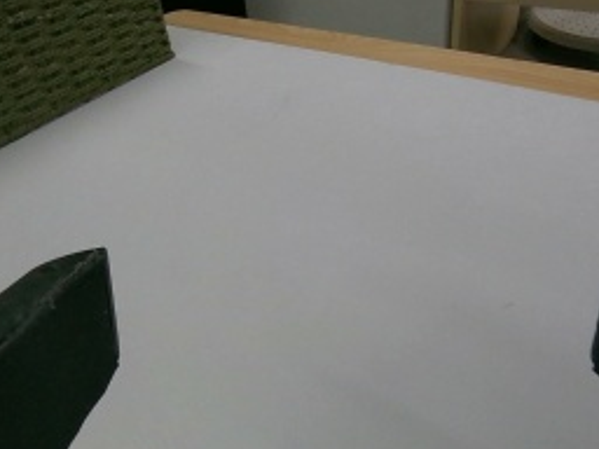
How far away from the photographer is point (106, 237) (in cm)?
31.9

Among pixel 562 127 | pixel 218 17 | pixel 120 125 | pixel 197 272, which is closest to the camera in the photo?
pixel 197 272

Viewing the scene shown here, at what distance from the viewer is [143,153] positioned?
15.56 inches

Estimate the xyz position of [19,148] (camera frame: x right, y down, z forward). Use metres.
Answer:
(-0.231, -0.063, 0.423)

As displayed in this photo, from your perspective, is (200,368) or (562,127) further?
(562,127)

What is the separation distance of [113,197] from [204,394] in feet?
0.59

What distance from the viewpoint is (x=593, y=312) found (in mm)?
232

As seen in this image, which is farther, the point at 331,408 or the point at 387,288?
the point at 387,288

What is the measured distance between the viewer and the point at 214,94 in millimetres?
457

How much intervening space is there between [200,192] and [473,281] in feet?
0.61

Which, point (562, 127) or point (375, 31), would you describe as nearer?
point (562, 127)

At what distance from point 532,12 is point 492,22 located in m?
0.24

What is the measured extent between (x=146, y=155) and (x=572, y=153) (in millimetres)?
301

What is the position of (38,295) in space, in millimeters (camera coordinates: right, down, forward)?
(-38, 10, 73)

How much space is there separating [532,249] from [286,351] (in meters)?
0.14

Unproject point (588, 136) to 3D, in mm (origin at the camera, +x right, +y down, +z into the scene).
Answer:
(196, -59, 340)

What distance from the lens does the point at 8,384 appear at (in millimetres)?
64

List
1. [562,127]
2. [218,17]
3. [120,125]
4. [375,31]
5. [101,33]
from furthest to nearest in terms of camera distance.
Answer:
1. [375,31]
2. [218,17]
3. [101,33]
4. [120,125]
5. [562,127]

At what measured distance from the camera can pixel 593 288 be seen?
24.3 cm

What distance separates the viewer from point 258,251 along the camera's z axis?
29.2cm

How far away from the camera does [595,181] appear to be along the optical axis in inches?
11.97

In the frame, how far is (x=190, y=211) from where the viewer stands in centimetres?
33.0

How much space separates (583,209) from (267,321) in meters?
0.19
